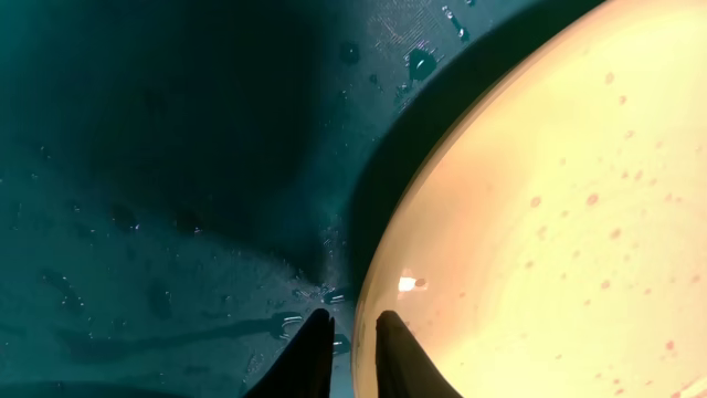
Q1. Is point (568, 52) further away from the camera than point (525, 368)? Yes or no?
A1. no

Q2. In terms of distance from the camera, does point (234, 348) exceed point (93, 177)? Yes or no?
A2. yes

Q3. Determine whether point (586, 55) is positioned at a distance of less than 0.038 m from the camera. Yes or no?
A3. no

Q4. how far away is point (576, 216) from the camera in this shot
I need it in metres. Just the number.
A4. 0.103

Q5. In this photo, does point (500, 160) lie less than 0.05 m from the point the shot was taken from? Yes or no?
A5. no

